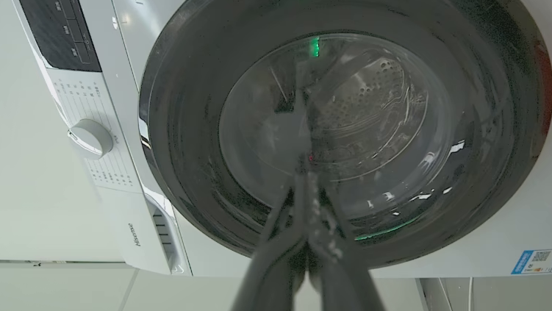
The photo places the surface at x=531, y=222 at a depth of 55.9 cm.
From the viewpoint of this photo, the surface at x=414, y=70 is 42.3 cm away.
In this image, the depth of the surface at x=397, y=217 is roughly 54.4 cm.
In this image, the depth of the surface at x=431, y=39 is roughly 36.8 cm.
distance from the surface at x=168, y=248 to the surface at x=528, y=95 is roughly 57.5 cm
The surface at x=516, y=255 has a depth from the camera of 60.8 cm.
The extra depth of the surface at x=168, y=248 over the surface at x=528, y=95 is 25.6 cm.
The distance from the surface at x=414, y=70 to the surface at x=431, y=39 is 5.9 cm.
